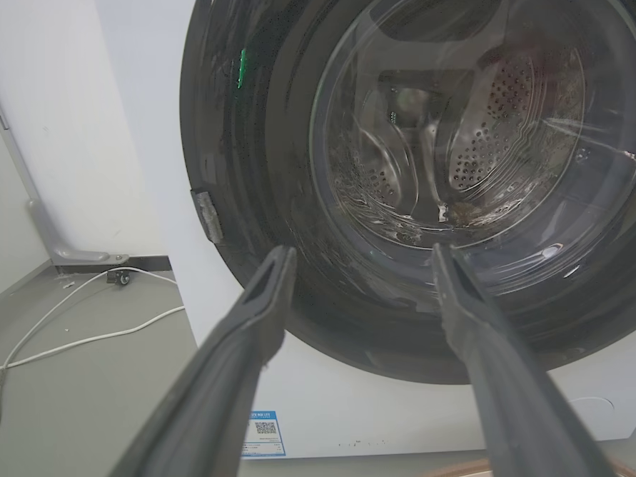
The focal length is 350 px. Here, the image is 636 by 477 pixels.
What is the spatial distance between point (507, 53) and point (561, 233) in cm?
19.4

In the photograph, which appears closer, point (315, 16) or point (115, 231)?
point (315, 16)

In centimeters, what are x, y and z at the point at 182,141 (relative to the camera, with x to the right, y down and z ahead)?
(-10.4, -7.6, 29.1)

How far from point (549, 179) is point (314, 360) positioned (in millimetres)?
342

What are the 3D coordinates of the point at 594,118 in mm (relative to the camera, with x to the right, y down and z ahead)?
(265, -117, 300)

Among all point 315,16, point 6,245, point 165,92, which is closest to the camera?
point 315,16

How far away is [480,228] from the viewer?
39.3 centimetres

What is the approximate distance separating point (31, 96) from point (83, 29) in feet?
0.755

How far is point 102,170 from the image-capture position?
1015 mm

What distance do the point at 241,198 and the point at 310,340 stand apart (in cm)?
16.3

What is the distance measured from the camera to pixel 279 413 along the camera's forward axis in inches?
19.39

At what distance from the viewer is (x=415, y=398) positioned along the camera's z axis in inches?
17.99

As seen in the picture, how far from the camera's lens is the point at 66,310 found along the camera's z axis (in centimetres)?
102.2

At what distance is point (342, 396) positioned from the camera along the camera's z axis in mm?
465

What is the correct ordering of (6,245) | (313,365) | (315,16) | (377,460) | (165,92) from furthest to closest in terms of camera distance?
1. (6,245)
2. (377,460)
3. (313,365)
4. (165,92)
5. (315,16)

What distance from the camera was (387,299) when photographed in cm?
37.1

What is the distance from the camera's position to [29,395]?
77.9 cm

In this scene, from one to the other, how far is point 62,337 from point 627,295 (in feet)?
3.683

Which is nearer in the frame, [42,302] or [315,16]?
[315,16]

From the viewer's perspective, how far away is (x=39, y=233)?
3.571ft

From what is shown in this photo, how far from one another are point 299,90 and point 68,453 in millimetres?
731

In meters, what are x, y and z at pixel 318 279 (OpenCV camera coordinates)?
(0.001, 0.040, 0.352)

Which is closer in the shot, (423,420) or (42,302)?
(423,420)
